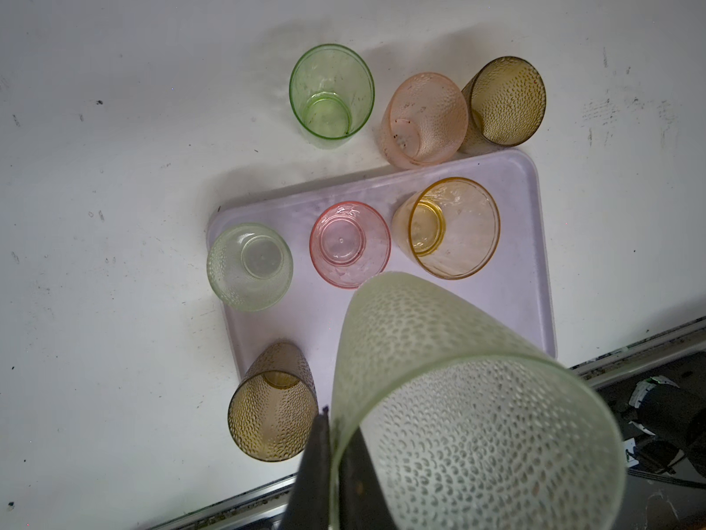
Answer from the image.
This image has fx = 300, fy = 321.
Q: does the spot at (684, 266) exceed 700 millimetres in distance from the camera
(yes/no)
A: no
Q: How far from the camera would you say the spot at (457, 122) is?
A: roughly 283 millimetres
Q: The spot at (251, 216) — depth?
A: roughly 316 millimetres
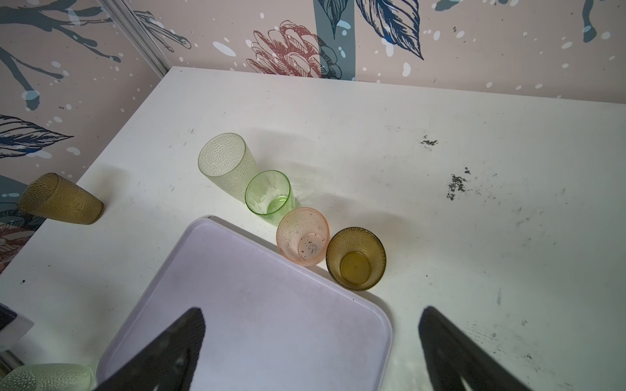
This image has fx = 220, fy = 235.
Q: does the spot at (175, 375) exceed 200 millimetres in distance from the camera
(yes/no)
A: no
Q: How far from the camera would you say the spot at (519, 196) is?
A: roughly 343 millimetres
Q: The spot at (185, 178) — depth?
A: roughly 486 millimetres
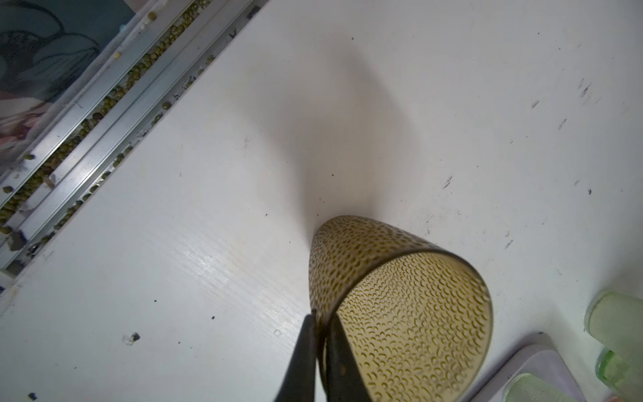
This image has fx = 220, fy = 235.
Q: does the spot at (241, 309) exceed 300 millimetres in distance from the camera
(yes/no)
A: no
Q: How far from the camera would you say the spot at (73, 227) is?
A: roughly 141 millimetres
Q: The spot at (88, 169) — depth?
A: roughly 167 millimetres
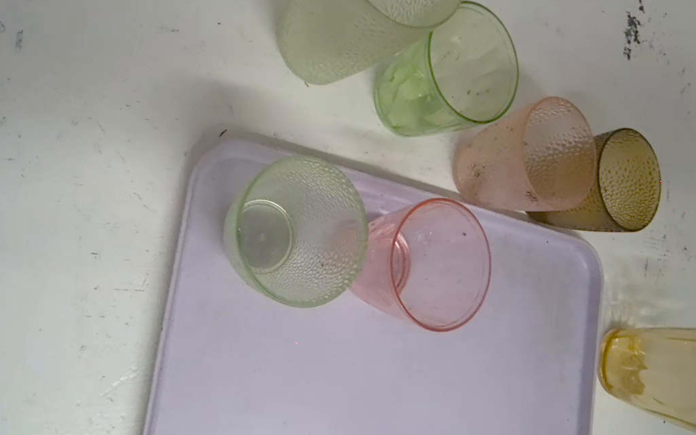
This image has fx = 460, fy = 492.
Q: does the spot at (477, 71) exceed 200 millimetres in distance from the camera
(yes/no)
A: yes
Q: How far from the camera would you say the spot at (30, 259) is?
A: roughly 241 millimetres
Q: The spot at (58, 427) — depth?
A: roughly 240 millimetres
